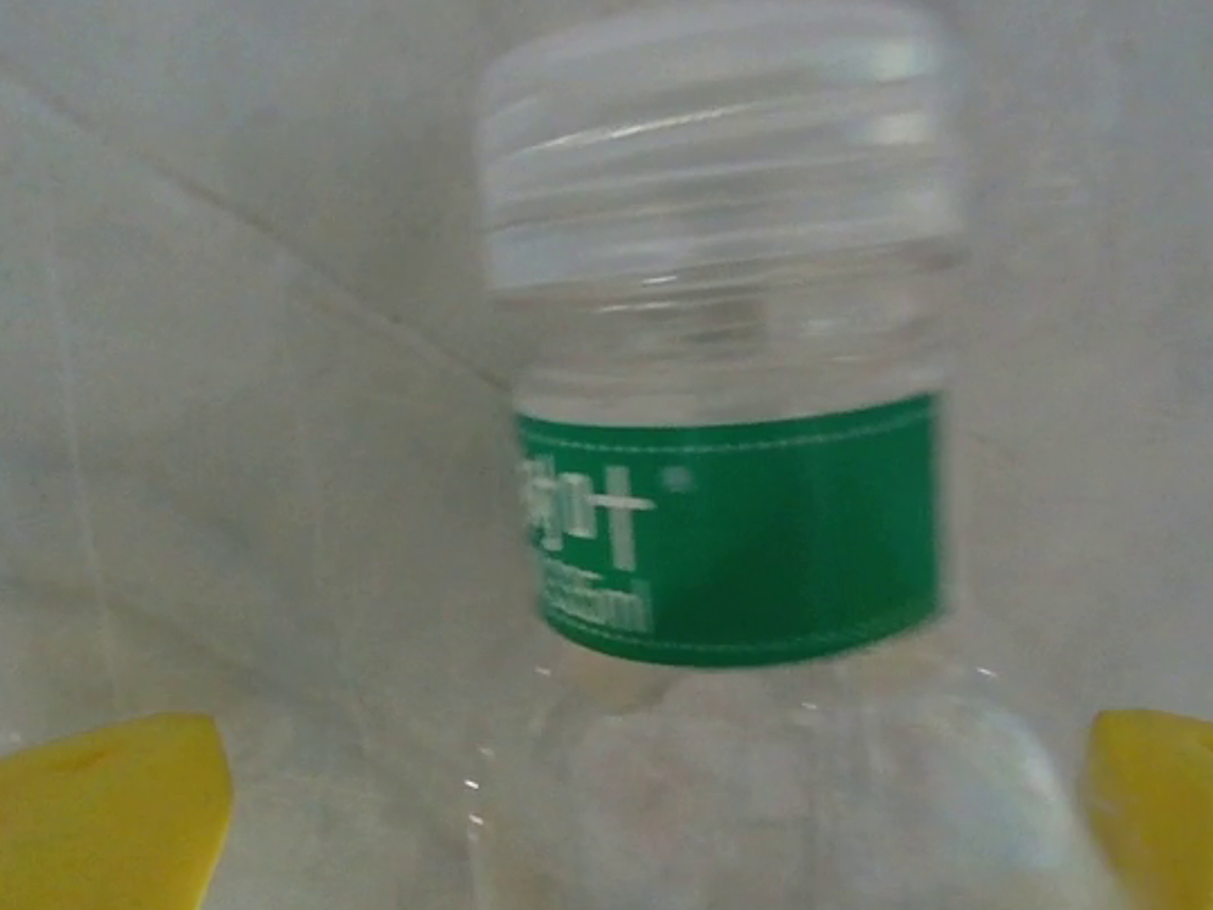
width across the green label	18 mm
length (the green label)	32 mm
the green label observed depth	63 mm
